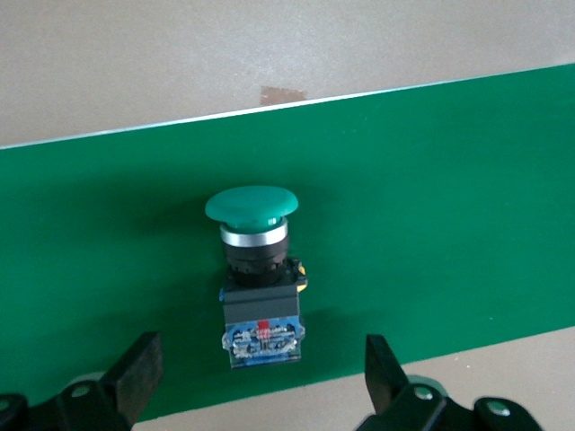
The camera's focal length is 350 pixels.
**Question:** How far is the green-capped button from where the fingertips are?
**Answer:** 6.6 cm from the fingertips.

